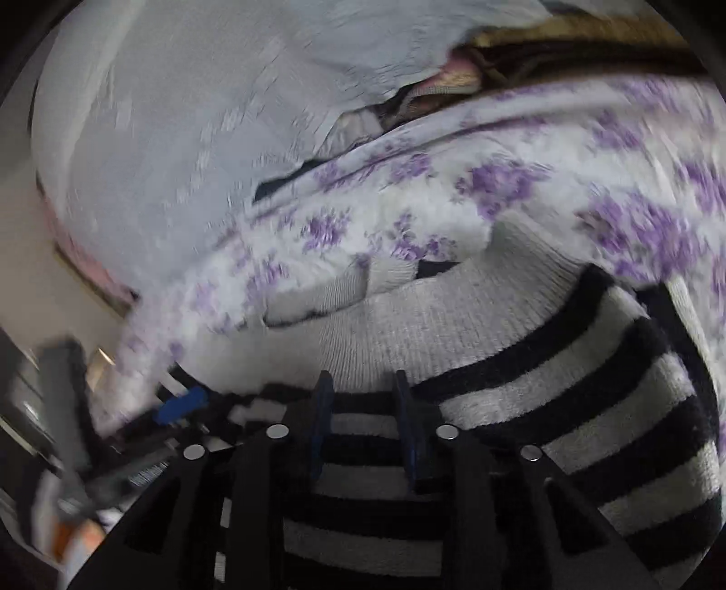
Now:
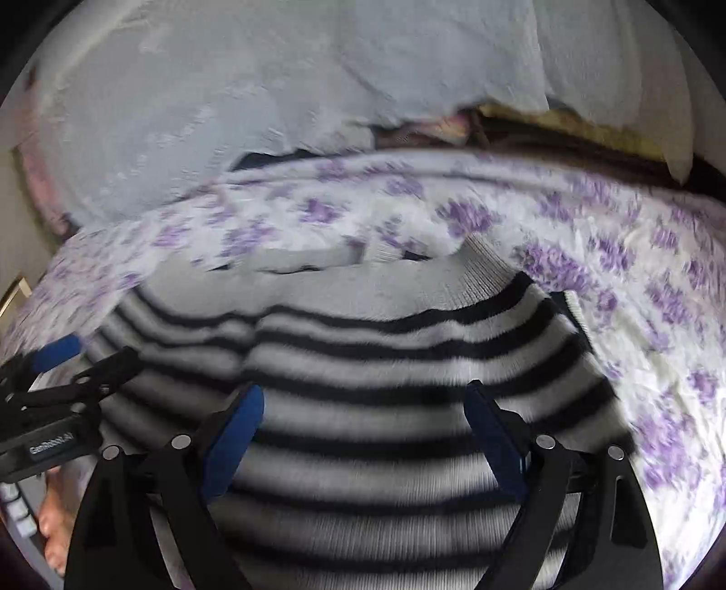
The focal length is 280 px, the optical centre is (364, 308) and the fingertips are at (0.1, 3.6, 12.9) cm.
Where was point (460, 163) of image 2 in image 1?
[471, 111]
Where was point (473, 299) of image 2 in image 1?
[518, 331]
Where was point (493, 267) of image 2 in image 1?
[542, 266]
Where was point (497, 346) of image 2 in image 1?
[561, 418]
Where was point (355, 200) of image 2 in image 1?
[354, 205]
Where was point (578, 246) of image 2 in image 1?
[663, 184]
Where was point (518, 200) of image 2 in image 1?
[562, 136]
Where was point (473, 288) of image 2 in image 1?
[517, 311]
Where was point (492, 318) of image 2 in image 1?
[548, 364]
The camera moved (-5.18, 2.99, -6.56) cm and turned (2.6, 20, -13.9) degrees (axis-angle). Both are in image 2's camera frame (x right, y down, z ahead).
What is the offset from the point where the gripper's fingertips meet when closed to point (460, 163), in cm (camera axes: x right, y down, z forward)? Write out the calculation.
Same point in image 1: (471, 111)
Lens distortion: too large to triangulate
Depth by eye ≈ 26.0 cm
Right of the camera ≈ 10.4 cm
Down from the camera ≈ -15.7 cm
Offset = (right, down, depth) - fingertips = (10.4, -15.7, 26.0) - (0.1, 3.6, 12.9) = (10.3, -19.3, 13.1) cm
If I closed now, would that point be between the fingertips? no
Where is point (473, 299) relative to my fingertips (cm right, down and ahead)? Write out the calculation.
Same point in image 1: (518, 331)
Lens distortion: large, but it mostly cancels out here
With the camera's turn undone = (518, 331) rotated by (-2.6, -20, 13.9) degrees = (399, 362)
Shift in x = 399 - 473 = -74 px
Pixels from centre = 399 - 364 = 35 px
Depth = (focal length * move right - pixels from centre * move ahead) / shift = (280 * (-5.18) - 35 * (-6.56)) / (-74) = (-1450.4 - (-229.6)) / (-74) = -1220.8 / (-74) = 16.5 cm
Right of the camera ≈ 6.7 cm
Down from the camera ≈ -0.6 cm
Offset = (right, down, depth) - fingertips = (6.7, -0.6, 16.5) - (0.1, 3.6, 12.9) = (6.6, -4.2, 3.6) cm
If I closed now, would that point be between the fingertips? no
